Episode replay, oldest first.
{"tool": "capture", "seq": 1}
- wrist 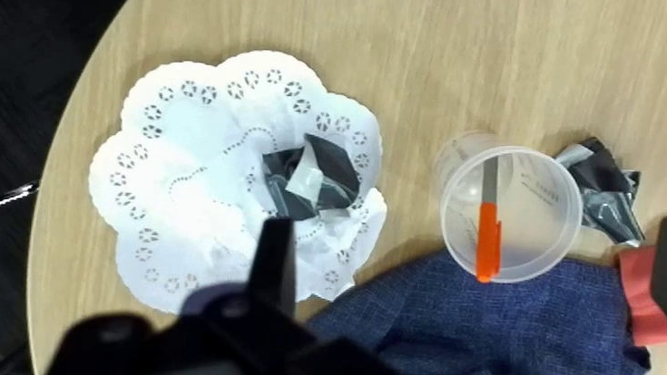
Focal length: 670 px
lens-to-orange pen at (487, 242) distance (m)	0.44
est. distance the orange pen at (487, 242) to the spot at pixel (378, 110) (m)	0.14
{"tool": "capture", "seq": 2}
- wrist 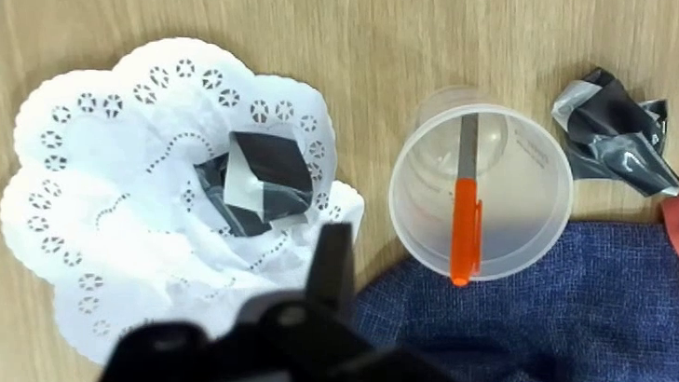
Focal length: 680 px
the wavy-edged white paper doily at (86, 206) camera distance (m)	0.45
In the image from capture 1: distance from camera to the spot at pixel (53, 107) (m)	1.25
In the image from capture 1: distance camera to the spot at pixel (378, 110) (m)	0.51
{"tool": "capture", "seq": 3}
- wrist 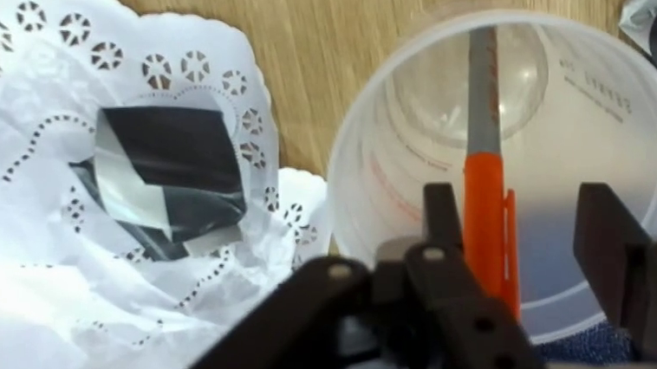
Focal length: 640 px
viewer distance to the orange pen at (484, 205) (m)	0.18
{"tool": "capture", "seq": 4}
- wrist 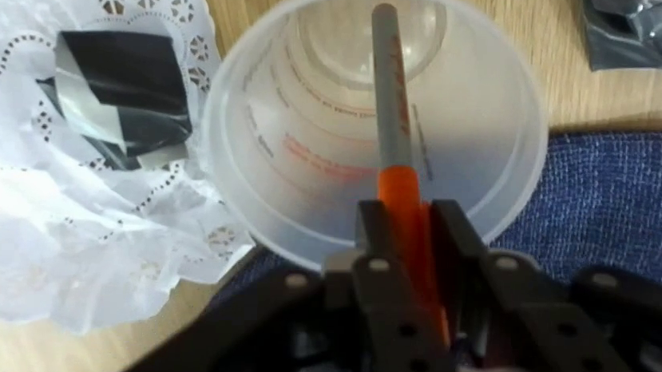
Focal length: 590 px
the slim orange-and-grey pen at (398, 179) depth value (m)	0.17
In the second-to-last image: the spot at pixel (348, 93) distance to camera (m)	0.26
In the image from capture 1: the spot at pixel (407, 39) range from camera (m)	0.50
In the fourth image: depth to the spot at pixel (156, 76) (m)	0.24
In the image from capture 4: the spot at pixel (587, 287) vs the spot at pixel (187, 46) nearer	spot at pixel (587, 287)
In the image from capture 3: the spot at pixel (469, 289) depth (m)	0.11
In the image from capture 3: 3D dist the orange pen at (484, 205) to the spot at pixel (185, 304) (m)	0.16
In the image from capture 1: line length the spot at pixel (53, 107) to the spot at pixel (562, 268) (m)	1.02
